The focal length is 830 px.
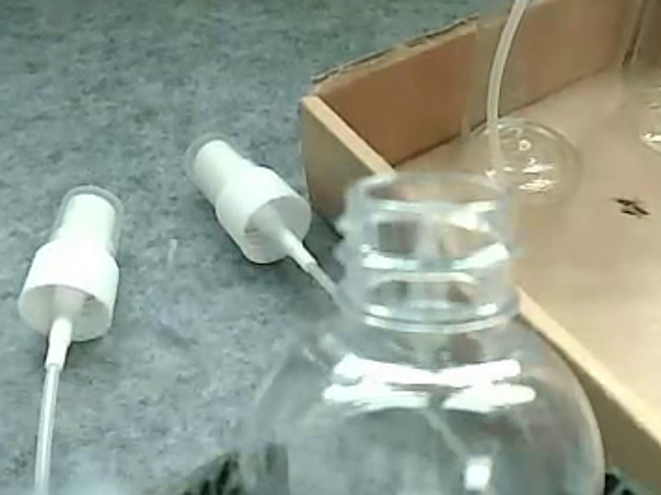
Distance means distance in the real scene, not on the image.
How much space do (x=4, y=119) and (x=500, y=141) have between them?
16.4 centimetres

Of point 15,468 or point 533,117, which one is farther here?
point 533,117

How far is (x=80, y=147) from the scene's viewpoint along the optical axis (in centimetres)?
28.0

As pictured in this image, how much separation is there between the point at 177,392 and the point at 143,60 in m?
0.14

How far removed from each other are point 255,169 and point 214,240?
0.084 ft

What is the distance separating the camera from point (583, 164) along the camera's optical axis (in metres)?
0.27

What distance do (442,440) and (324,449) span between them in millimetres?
12

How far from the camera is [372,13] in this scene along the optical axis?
1.086 ft

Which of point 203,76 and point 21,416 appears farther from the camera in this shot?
point 203,76

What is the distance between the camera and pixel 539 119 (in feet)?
0.93

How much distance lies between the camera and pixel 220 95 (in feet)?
0.98

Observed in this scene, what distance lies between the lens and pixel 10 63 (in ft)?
1.02

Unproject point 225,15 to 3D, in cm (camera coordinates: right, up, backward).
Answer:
(-4.0, 8.8, -33.0)

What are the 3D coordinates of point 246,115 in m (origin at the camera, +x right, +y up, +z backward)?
(-0.028, 0.045, -0.290)

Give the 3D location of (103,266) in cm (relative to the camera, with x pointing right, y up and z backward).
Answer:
(-5.8, -0.5, -22.0)

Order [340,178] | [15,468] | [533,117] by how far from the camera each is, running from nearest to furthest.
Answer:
[15,468] < [340,178] < [533,117]

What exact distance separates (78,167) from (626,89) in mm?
186

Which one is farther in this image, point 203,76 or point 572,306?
point 203,76

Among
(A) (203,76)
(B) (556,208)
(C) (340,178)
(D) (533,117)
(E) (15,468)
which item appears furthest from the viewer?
(A) (203,76)

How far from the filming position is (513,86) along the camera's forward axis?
24.2 cm

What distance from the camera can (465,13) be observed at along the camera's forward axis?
13.03 inches

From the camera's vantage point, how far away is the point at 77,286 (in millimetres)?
213

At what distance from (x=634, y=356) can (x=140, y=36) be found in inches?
8.32
